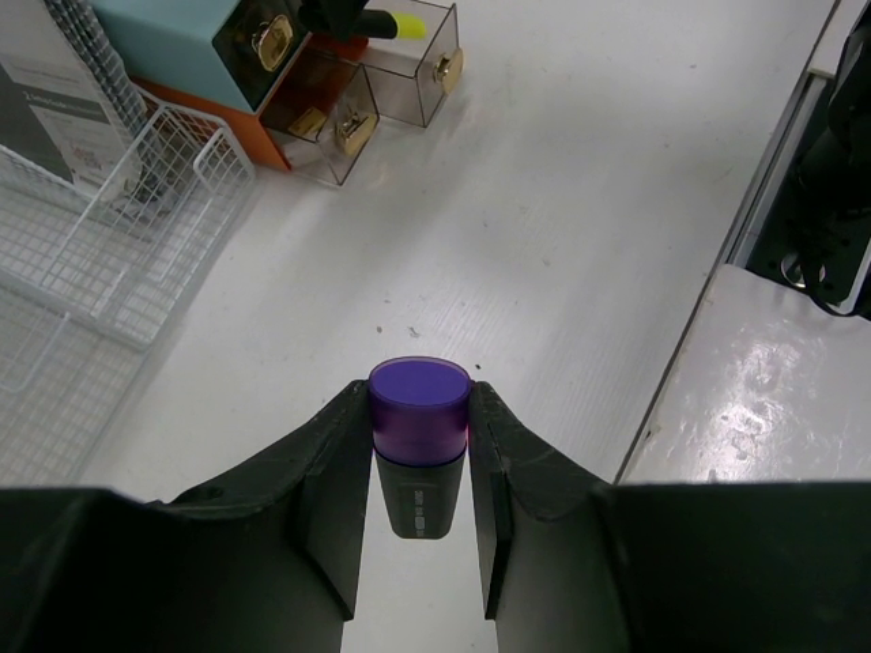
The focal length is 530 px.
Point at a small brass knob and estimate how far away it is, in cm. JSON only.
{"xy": [449, 68], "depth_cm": 45.2}
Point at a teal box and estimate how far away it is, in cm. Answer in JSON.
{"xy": [219, 51], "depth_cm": 35.7}
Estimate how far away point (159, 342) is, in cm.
44.5
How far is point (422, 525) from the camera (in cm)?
15.9
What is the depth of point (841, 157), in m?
0.36
